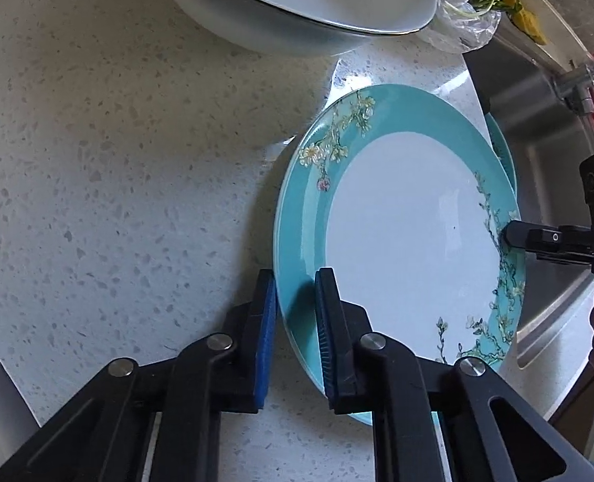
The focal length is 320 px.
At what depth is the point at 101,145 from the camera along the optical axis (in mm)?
105

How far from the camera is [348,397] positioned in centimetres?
6.5

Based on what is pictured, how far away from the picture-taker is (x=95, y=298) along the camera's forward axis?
10.0cm

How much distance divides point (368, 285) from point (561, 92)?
29.25 inches

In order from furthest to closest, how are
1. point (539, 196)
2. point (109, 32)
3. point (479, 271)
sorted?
1. point (539, 196)
2. point (479, 271)
3. point (109, 32)

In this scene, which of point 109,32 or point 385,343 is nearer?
point 385,343

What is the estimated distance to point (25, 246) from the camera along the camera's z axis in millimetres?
89

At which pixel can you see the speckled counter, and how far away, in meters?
(97, 150), 0.104 meters

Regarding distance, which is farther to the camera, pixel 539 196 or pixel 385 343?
pixel 539 196

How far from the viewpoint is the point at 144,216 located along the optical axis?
0.11 meters

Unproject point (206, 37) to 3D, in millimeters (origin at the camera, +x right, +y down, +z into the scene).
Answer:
(-45, -97, 129)

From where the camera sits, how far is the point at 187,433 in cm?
4.9

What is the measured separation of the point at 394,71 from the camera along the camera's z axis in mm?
180

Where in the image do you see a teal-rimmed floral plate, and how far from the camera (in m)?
(412, 228), 0.144 m

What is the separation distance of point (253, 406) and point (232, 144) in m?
0.10

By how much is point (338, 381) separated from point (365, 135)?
107mm

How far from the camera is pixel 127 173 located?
0.11 meters

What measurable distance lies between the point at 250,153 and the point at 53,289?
98 mm

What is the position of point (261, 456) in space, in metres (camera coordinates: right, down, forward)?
(-0.015, 0.095, 0.118)
